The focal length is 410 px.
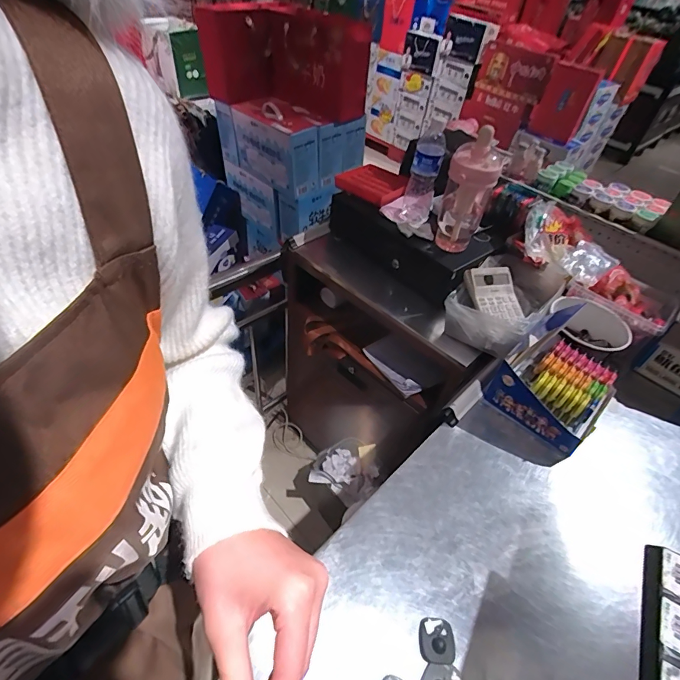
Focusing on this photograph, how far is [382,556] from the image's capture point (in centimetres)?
56.1

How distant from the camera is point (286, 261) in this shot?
1.130m

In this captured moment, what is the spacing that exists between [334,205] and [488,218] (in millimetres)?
414

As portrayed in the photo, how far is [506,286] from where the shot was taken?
0.908 metres

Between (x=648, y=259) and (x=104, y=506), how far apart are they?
1295 millimetres

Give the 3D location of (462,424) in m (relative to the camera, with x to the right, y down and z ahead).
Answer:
(0.221, 0.153, 0.737)

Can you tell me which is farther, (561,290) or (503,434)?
(561,290)

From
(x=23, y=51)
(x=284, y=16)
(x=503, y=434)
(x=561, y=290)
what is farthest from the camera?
(x=284, y=16)

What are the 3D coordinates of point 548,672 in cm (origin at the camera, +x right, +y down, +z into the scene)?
(24.4, 39.1, 47.9)

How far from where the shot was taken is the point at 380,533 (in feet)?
1.912

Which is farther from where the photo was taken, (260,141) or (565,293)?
(260,141)

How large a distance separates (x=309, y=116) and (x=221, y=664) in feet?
4.933

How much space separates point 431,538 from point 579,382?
38.3cm

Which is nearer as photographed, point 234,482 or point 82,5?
point 82,5

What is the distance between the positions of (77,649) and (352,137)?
1.489 meters

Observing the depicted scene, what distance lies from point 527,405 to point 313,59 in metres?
1.201

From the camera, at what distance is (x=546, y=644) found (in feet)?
1.661

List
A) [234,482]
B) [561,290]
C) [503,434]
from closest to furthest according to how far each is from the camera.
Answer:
[234,482] → [503,434] → [561,290]

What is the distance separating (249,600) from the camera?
0.243 meters

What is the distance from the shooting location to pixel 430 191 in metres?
1.010

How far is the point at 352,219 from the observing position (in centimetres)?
105.7

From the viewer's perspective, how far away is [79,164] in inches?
7.31

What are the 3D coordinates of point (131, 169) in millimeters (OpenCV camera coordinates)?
(-105, -86, 206)
